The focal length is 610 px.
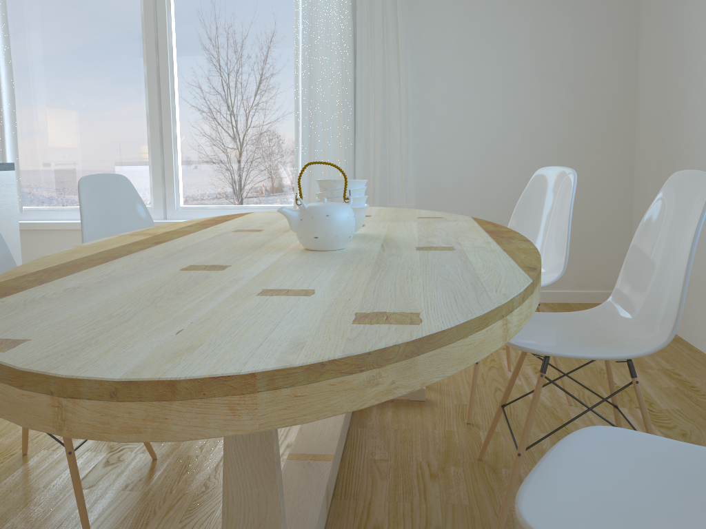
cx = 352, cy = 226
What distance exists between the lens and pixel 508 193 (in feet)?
12.8

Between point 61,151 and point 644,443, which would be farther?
point 61,151

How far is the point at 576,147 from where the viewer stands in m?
3.82

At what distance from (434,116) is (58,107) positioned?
2573 millimetres

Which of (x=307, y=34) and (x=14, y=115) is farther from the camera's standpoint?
(x=14, y=115)

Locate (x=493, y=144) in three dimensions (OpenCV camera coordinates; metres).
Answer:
(0.89, -0.51, 3.86)

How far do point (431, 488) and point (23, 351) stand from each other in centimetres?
135

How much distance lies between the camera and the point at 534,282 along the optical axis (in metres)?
1.09

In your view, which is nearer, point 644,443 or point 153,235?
point 644,443

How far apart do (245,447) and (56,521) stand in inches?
34.4

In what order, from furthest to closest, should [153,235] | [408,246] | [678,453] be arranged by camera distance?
[153,235]
[408,246]
[678,453]

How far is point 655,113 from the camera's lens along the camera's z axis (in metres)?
3.47

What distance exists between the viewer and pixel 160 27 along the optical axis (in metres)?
4.05

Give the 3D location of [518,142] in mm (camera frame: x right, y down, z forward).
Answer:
(1045, -529, 3846)

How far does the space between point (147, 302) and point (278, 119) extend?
324 cm

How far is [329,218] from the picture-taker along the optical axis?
141 centimetres

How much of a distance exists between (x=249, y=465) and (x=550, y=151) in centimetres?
322

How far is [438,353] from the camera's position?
0.77 m

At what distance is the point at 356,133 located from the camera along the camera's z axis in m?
3.85

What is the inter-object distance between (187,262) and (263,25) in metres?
3.06

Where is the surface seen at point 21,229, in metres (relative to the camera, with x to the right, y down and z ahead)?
(-2.31, 0.03, 4.24)

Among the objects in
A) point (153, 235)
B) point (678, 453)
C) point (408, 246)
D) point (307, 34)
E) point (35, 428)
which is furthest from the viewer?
point (307, 34)

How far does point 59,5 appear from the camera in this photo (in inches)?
163
